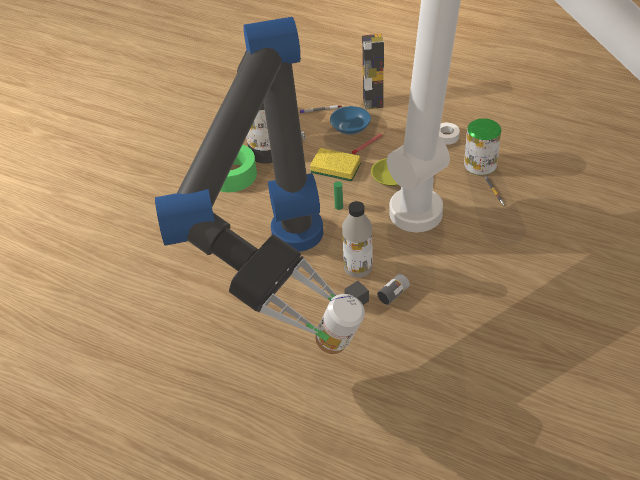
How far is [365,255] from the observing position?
1654 mm

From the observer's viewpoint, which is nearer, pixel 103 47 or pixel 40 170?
pixel 40 170

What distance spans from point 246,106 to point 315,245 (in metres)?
0.39

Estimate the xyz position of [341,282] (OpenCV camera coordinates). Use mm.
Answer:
(43, 86, 1689)

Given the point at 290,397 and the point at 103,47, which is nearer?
the point at 290,397

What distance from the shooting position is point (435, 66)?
1.48 metres

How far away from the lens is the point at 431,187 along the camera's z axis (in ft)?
5.68

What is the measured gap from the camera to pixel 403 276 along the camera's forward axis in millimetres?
1648

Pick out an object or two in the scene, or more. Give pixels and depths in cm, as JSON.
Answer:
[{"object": "jar", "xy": [340, 323], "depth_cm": 132.4}, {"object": "box", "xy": [373, 71], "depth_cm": 200.1}]

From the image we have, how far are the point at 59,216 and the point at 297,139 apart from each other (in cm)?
60.6

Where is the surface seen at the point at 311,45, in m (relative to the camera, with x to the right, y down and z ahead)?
(-0.023, -0.533, 2.292)

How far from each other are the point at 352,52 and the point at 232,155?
0.91 metres

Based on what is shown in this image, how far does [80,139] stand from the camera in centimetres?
205.6

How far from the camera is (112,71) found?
7.395 feet

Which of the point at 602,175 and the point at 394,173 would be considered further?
the point at 602,175

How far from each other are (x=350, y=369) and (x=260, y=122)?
24.74 inches

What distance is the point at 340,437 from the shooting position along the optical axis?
144.4 centimetres

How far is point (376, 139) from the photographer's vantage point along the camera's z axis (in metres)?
1.99
